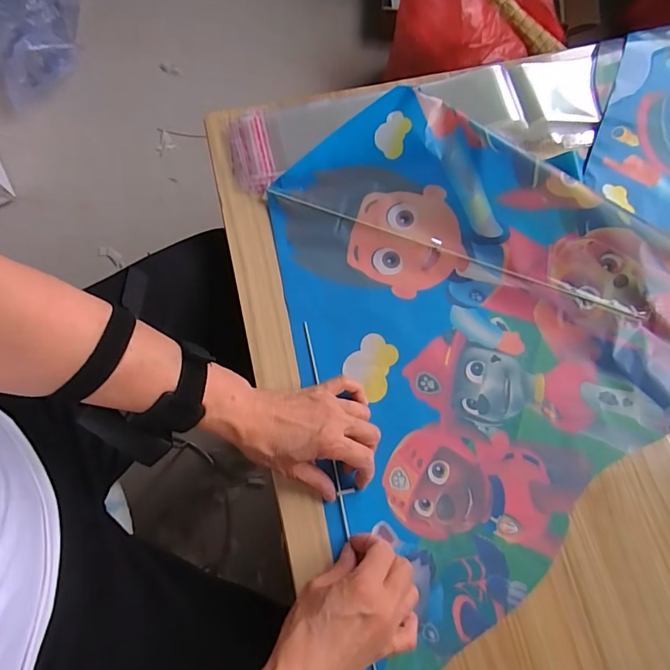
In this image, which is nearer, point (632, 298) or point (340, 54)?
point (632, 298)

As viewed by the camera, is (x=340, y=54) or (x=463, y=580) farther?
(x=340, y=54)

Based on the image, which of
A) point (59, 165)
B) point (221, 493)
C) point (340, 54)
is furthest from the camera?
point (340, 54)

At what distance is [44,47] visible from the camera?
3.726ft

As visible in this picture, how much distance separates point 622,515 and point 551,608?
0.108 meters

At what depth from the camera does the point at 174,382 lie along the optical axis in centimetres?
30.5

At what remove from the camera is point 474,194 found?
19.00 inches

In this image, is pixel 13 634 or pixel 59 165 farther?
pixel 59 165

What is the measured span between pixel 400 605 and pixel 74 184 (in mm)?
1204

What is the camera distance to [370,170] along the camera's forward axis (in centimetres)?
50.0

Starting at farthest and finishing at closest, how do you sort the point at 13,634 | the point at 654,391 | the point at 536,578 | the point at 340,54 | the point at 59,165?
the point at 340,54 > the point at 59,165 > the point at 654,391 > the point at 536,578 > the point at 13,634

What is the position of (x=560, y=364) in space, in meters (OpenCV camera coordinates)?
(0.232, 0.030, 0.450)

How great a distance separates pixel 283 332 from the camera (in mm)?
466

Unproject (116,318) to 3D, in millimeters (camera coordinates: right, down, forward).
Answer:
(-151, -11, 302)

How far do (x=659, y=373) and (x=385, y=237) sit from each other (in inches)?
12.34

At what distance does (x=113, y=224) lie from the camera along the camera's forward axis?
1.076 meters

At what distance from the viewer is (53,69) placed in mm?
1178

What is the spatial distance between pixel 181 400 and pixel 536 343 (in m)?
0.355

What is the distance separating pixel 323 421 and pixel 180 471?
649mm

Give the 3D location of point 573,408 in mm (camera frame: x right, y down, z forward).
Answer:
(239, 73, 438)

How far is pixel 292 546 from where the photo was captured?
39.6 cm

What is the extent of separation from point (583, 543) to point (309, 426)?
10.97 inches

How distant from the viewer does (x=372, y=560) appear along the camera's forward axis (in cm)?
35.1
